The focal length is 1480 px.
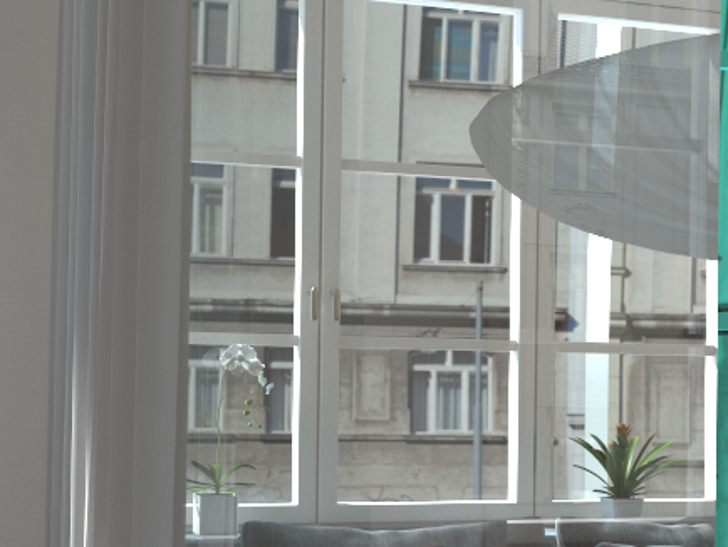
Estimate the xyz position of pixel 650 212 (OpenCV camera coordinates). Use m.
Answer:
(0.12, -0.03, 0.63)

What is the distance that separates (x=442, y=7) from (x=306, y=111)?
1.31ft

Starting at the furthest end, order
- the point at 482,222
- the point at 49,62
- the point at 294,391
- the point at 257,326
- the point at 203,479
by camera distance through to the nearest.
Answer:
the point at 49,62, the point at 203,479, the point at 257,326, the point at 294,391, the point at 482,222

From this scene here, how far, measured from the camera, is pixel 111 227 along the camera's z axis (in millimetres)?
1628

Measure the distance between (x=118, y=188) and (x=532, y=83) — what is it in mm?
925

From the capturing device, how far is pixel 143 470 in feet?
5.20

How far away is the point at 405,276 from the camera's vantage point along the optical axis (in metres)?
1.00

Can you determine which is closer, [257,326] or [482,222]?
[482,222]

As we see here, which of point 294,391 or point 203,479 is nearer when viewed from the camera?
point 294,391

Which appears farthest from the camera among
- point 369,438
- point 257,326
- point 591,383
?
point 257,326

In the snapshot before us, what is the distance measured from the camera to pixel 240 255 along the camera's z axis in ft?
5.37

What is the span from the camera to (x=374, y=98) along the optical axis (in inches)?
43.0

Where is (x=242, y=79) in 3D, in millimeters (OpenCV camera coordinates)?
(-131, -210, 1658)

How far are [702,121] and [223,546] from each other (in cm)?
120

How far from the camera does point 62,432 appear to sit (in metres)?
2.76

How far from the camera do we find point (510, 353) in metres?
0.79

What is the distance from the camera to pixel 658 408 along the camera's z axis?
0.61 meters

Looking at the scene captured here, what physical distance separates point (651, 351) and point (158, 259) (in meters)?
1.04

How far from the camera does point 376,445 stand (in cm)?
105

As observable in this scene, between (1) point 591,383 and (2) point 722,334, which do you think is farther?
(1) point 591,383

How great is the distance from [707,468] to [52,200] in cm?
270

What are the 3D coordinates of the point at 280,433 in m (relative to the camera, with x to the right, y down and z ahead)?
(-0.08, 0.15, 1.39)

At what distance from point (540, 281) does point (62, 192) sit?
7.05 feet
